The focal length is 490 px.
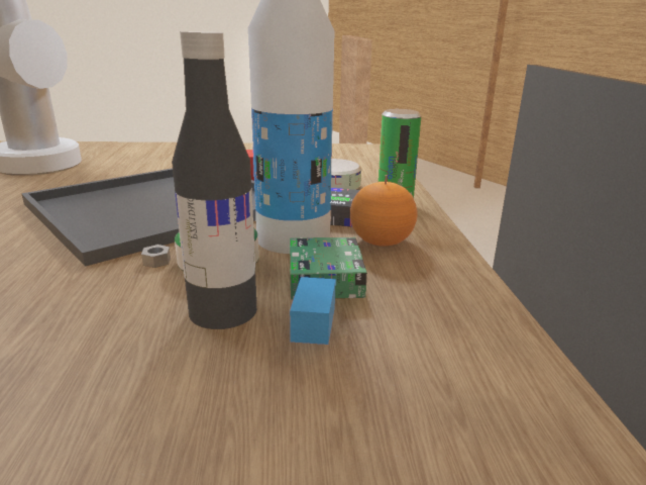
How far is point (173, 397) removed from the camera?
1.141 ft

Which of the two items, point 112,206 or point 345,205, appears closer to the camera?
point 345,205

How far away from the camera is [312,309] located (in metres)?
0.40

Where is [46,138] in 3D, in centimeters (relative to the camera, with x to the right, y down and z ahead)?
(-45.0, -16.9, 83.4)

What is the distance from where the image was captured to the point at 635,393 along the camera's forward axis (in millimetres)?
727

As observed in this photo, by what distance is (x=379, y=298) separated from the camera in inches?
18.63

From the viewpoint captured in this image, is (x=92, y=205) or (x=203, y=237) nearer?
(x=203, y=237)

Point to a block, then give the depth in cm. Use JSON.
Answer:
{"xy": [312, 310], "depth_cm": 39.6}

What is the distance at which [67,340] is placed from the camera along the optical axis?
409 mm

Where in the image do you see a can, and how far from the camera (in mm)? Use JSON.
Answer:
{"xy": [400, 148], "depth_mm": 657}

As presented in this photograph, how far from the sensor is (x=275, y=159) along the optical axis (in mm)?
521

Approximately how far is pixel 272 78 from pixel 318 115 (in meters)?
0.06

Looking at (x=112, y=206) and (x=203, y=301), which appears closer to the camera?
(x=203, y=301)

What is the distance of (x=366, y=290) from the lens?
48.7cm

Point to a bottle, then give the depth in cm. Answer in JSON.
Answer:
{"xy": [213, 193], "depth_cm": 37.5}

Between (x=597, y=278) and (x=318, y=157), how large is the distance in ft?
1.87

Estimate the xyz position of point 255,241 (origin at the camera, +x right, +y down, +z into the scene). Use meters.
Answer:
(-0.070, -0.001, 0.522)

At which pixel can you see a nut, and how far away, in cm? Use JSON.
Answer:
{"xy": [155, 256], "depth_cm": 52.2}

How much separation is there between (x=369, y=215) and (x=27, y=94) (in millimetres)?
603

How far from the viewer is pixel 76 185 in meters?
0.72

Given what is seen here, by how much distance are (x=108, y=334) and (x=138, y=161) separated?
1.850 ft
